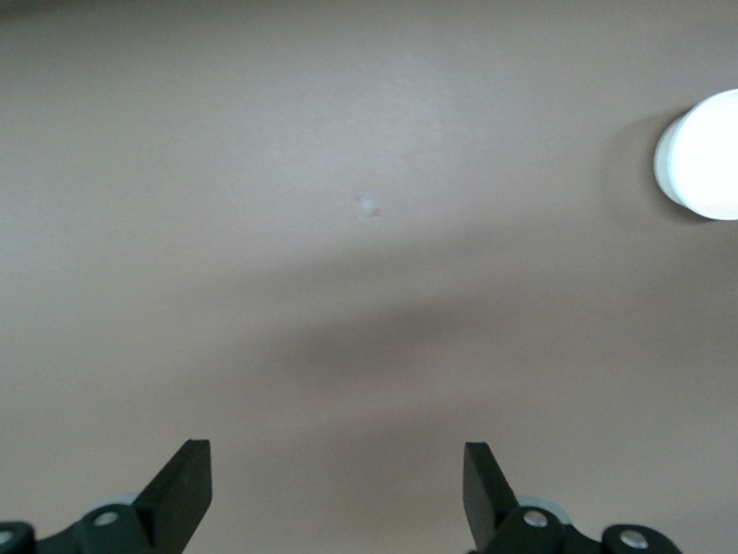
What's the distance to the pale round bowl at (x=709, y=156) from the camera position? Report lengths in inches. 18.0
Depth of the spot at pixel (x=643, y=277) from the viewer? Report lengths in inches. 20.0
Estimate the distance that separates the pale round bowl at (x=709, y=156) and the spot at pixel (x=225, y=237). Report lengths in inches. 19.5
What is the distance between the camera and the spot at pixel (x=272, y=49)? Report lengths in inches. 18.3
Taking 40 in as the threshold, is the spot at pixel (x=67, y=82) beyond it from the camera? no
